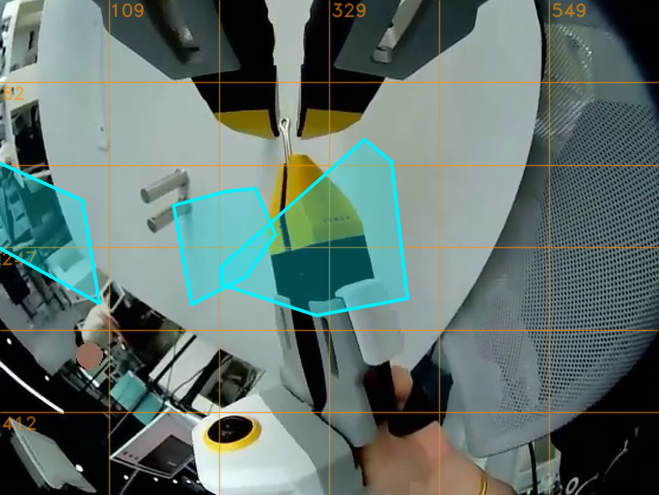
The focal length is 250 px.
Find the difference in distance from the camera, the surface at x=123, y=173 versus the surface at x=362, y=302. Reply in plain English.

It's 224 millimetres deeper.

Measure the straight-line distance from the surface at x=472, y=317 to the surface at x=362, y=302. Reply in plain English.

237 millimetres

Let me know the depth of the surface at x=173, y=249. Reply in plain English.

It's roughly 364 millimetres from the lens.

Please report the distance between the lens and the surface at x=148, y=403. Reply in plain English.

Estimated at 1142 millimetres.

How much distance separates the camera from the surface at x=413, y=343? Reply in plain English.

Close to 308 millimetres.

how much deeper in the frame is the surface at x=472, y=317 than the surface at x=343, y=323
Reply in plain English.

Roughly 165 millimetres farther from the camera.

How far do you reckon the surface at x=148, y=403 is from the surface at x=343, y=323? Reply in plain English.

Around 1930 millimetres, point to point.

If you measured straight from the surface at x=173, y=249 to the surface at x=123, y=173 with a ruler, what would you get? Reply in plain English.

Close to 168 millimetres.

